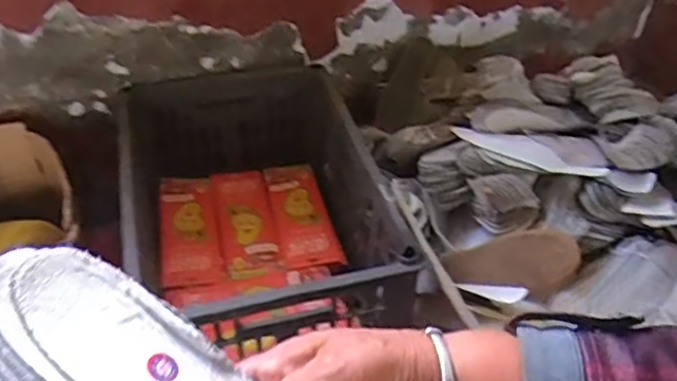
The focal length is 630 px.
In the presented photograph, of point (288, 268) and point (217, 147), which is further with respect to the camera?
point (217, 147)

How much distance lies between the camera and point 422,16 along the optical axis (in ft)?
4.186

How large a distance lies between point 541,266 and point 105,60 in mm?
719

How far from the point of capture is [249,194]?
1.129m

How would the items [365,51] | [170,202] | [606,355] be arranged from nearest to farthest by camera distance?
1. [606,355]
2. [170,202]
3. [365,51]

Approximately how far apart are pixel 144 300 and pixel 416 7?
106.9cm

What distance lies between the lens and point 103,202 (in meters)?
1.124

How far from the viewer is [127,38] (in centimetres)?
99.6

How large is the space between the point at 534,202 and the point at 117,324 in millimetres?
658

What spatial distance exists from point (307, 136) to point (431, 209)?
32.2 centimetres

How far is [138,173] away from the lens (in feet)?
3.573

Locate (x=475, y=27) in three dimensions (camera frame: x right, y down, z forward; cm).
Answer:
(29.2, -34.7, 135.6)

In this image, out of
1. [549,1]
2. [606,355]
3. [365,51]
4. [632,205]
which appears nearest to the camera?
[606,355]

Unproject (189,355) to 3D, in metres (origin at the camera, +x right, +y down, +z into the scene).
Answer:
(-0.075, 0.083, 0.320)

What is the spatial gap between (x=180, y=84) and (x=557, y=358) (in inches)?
35.31

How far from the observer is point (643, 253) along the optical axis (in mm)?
850

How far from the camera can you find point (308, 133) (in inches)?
45.20

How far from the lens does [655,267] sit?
837mm

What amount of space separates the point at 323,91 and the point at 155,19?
294 mm

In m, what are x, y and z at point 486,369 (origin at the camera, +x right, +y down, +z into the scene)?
(0.074, 0.090, 0.320)

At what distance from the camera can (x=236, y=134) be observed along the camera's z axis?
3.776 feet

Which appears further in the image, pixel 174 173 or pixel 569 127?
pixel 174 173

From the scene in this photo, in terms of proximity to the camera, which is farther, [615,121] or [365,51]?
[365,51]
